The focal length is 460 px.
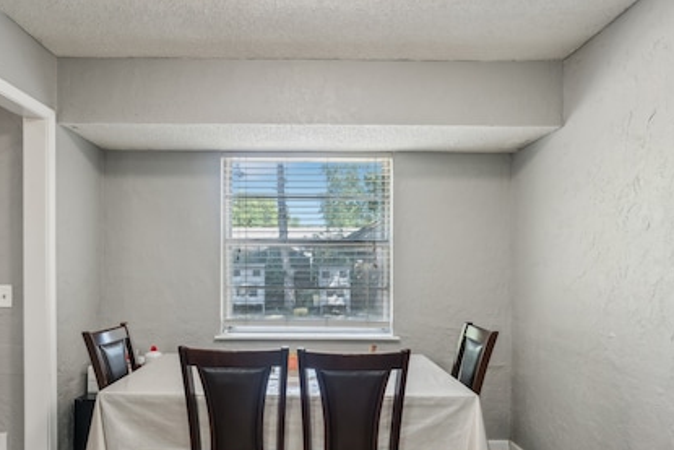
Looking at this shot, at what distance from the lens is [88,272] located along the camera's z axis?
9.88 ft

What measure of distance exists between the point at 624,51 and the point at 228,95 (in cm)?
206

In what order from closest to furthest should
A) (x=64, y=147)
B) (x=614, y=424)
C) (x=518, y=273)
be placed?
(x=614, y=424) < (x=64, y=147) < (x=518, y=273)

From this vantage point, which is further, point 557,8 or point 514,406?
point 514,406

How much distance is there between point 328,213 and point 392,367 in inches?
73.7

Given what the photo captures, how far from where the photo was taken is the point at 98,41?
8.49ft

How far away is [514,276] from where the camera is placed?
11.0ft

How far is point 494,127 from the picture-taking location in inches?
114

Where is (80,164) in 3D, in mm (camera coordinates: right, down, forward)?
(-1661, -380, 2950)

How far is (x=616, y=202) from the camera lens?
2.30 metres

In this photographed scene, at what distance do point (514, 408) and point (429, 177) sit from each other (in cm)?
176

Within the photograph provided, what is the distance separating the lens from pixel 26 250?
2.50 metres

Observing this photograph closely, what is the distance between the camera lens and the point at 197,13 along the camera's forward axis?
2323mm

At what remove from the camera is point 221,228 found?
11.0 ft

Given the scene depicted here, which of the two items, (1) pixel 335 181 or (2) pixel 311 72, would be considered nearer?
(2) pixel 311 72

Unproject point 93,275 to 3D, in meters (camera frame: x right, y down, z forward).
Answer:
(-1.68, 0.35, 3.09)

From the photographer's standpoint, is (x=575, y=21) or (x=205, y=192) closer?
(x=575, y=21)

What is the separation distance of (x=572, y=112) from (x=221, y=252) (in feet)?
7.87

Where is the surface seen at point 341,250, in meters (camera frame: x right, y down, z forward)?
(0.03, 0.21, 3.45)

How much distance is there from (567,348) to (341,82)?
2.02 m

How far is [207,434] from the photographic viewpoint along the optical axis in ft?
6.06

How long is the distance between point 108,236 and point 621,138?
3.18 m

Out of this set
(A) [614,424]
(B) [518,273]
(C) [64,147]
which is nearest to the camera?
(A) [614,424]
